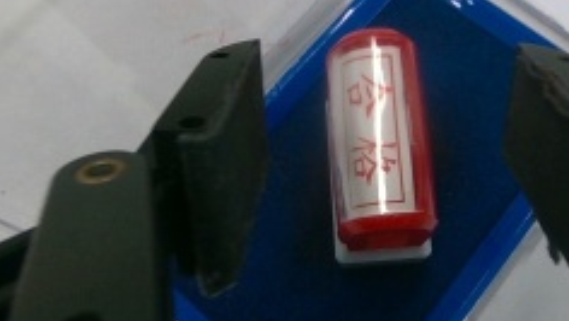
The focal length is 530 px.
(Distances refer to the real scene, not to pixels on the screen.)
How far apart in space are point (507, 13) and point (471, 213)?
0.064 m

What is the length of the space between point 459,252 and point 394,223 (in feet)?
0.099

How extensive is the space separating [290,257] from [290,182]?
2.1cm

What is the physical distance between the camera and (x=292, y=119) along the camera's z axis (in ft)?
0.512

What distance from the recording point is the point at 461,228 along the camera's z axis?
140mm

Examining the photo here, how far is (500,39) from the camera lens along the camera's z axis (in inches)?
6.02

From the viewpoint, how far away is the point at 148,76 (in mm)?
182

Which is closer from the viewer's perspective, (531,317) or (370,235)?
(370,235)

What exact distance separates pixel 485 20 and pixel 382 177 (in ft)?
0.229

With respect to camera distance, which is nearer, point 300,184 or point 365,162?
point 365,162

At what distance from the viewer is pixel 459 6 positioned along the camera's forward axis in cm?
15.7

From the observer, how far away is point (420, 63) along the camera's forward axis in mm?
155

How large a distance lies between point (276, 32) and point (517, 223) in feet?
0.327

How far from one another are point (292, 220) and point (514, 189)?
0.063m

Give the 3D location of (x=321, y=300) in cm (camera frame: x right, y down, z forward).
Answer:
(1.0, 3.7, 14.1)

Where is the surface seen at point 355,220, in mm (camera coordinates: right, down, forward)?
(17, 14, 123)

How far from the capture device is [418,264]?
139 mm

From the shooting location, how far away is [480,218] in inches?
5.51

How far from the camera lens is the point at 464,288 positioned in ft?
0.443

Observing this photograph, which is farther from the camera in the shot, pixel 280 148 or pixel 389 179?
pixel 280 148

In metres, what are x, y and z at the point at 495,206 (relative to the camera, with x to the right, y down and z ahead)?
(0.059, 0.013, 0.140)
